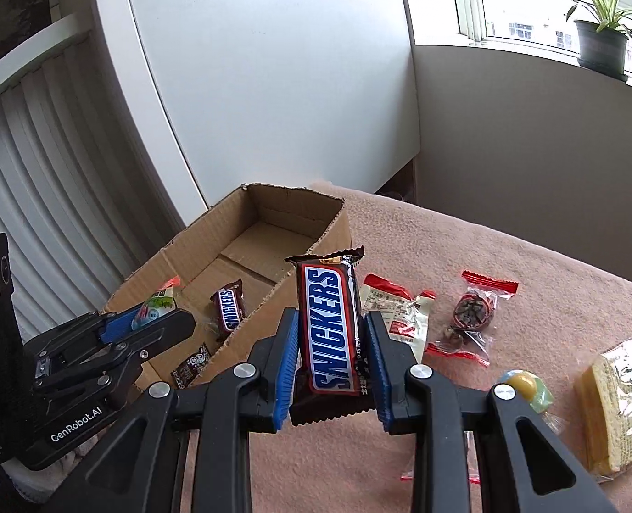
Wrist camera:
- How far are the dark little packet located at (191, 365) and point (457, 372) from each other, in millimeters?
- 231 millimeters.
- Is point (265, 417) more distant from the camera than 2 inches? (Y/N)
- Y.
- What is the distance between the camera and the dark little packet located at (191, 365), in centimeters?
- 23 centimeters.
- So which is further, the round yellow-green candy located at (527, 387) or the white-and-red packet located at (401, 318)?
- The white-and-red packet.
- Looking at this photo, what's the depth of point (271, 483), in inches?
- 6 inches.
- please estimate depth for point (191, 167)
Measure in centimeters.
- 31 centimeters.
